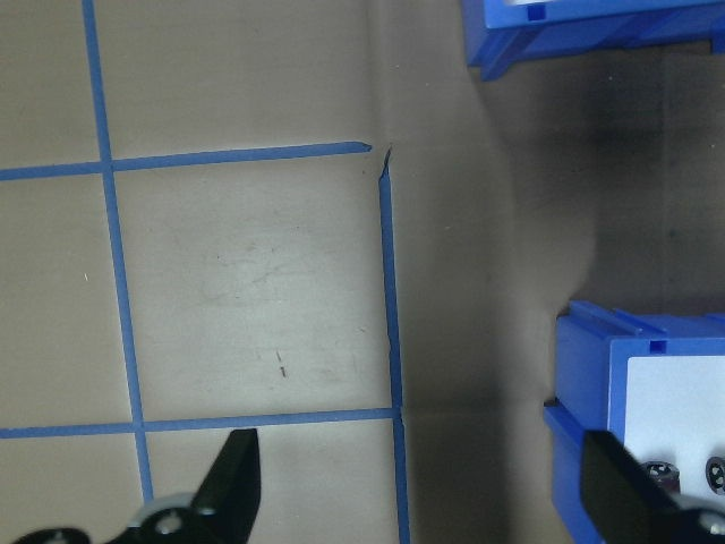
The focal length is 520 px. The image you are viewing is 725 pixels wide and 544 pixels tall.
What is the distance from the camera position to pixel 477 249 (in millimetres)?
456

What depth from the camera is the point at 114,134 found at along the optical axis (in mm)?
453

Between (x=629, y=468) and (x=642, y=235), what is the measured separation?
15.11 inches

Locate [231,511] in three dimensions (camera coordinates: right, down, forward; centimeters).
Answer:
(-3.0, 5.3, 11.7)

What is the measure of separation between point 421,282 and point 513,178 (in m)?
0.12

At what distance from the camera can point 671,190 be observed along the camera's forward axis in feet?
1.46

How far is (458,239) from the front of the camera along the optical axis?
0.46 meters

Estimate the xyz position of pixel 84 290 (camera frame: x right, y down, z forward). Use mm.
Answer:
(-255, 16, 472)

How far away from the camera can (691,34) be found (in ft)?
1.32

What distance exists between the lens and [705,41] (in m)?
0.43

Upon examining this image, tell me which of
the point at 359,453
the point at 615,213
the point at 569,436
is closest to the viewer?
the point at 569,436

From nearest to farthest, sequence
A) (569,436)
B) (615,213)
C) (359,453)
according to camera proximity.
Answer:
(569,436), (615,213), (359,453)

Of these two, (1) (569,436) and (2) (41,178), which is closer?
(1) (569,436)

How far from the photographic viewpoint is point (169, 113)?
45.0cm

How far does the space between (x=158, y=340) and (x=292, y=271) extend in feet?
0.46

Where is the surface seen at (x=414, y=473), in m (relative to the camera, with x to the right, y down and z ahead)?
(0.043, 0.185, 0.483)

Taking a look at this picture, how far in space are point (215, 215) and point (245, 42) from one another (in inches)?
5.83

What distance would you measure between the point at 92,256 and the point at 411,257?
284 millimetres

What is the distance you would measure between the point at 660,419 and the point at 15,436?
0.58m

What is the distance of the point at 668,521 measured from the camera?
10.3 cm

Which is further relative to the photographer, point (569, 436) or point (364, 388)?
point (364, 388)

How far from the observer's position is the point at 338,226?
45.7cm
